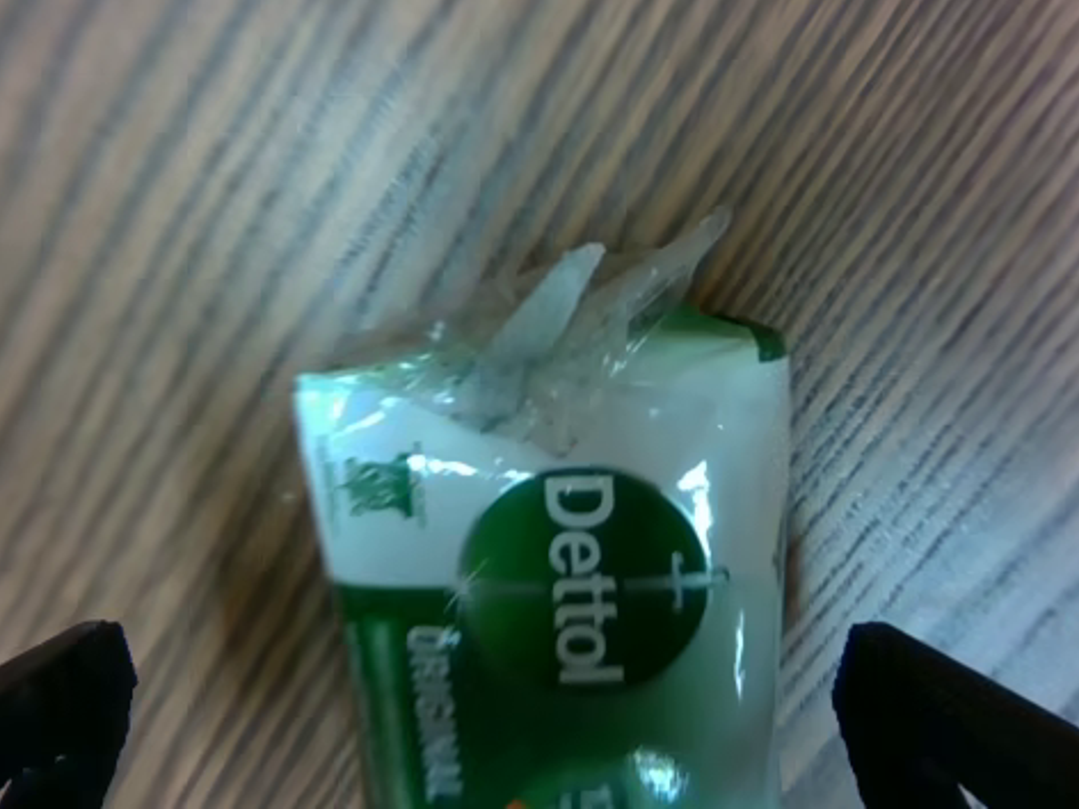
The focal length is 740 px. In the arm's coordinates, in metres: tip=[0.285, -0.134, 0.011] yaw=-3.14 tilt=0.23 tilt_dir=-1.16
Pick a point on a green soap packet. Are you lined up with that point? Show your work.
Green soap packet: pixel (554, 602)
Spot straight below the gripper: (471, 667)
Error right in the image ≈ 0.010 m
Error up in the image ≈ 0.014 m
Image right, in the arm's axes = (cos(yaw), sin(yaw)) = (cos(-3.14), sin(-3.14)) = (-1.000, -0.002)
Image up, in the arm's axes = (-sin(yaw), cos(yaw)) = (0.002, -1.000)
Move = error right · image right + error up · image up = 0.010 · (-1.000, -0.002) + 0.014 · (0.002, -1.000) = (-0.010, -0.014) m
Target = tip + move = (0.285, -0.134) + (-0.010, -0.014) = (0.275, -0.148) m
Distance to move = √((-0.010)² + (-0.014)²) = 0.017 m
Lined up (within 0.02 m)? 0.017 < 0.02, so yes
